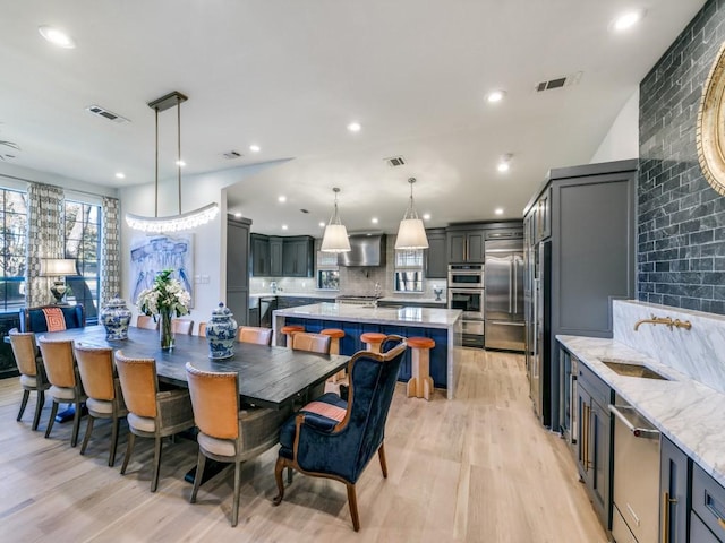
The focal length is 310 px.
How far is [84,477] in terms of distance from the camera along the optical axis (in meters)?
2.17

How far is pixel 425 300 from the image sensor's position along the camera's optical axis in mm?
7234

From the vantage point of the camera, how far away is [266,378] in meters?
2.07

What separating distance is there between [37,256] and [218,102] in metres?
4.11

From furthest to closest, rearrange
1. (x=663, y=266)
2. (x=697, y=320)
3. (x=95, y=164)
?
(x=95, y=164), (x=663, y=266), (x=697, y=320)

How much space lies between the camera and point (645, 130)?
7.60 ft

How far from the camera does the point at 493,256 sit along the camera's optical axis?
6.10m

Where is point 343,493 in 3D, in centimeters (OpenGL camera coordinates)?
(-13, -149, -205)

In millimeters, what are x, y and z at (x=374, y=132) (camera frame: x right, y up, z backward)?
(119, 1390, -3070)

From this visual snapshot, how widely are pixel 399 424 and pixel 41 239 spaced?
5631 millimetres

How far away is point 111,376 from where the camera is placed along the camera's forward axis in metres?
2.29

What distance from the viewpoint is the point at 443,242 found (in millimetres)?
7109

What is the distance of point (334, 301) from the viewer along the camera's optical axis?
8.08m

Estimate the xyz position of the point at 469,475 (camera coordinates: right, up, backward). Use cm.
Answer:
(78, -149, -224)

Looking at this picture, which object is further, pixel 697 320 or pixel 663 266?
pixel 663 266

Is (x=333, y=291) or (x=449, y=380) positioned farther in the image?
(x=333, y=291)

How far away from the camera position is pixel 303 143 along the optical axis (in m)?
3.34

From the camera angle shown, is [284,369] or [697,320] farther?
[284,369]

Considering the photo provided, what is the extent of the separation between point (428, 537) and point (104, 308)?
11.7 ft

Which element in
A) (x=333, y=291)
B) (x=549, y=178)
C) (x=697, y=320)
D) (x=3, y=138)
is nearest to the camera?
(x=697, y=320)

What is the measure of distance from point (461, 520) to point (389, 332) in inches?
96.9

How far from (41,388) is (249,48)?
349cm

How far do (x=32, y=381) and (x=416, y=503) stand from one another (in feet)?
11.8
